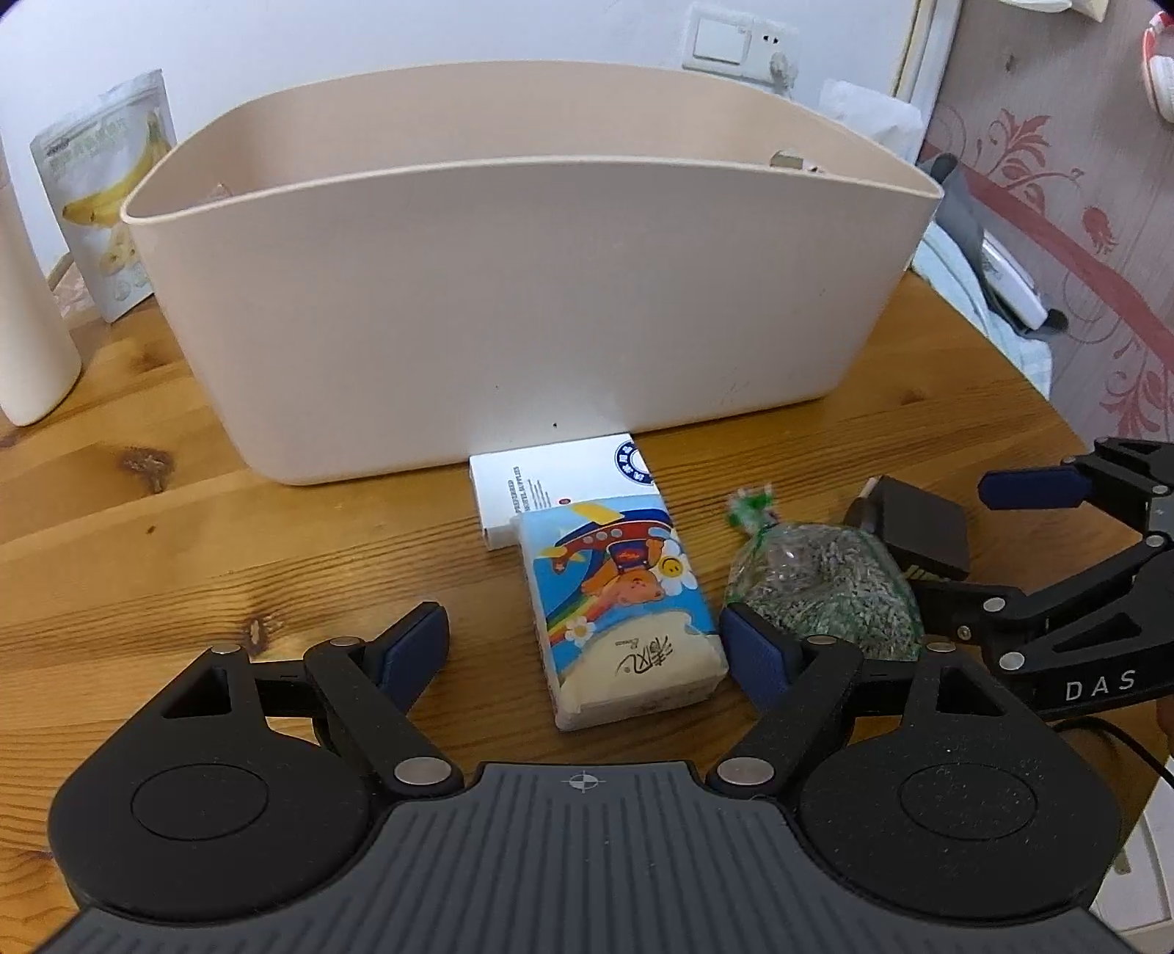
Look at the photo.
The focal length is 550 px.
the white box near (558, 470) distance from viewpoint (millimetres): 187
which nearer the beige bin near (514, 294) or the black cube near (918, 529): beige bin
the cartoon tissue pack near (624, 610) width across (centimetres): 4.7
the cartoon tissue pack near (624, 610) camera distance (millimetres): 148
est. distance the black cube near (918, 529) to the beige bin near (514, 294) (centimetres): 15.1
